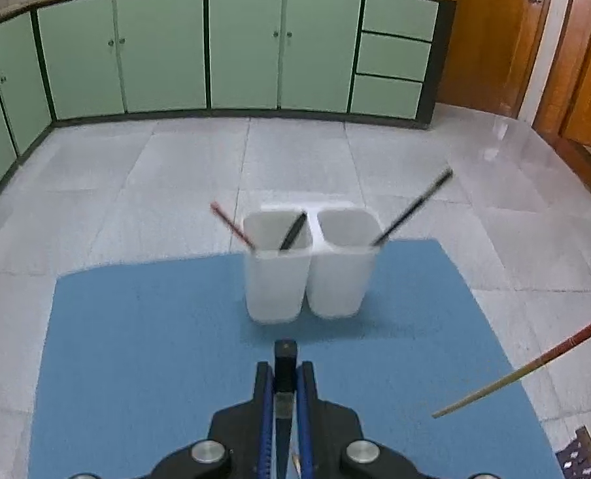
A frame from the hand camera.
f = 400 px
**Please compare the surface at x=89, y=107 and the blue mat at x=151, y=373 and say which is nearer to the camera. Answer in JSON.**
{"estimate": "blue mat at x=151, y=373"}

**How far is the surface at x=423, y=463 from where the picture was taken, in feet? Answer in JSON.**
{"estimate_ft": 1.2}

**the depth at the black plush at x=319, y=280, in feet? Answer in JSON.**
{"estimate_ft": null}

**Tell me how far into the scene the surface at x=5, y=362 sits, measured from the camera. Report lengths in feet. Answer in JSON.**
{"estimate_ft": 2.9}

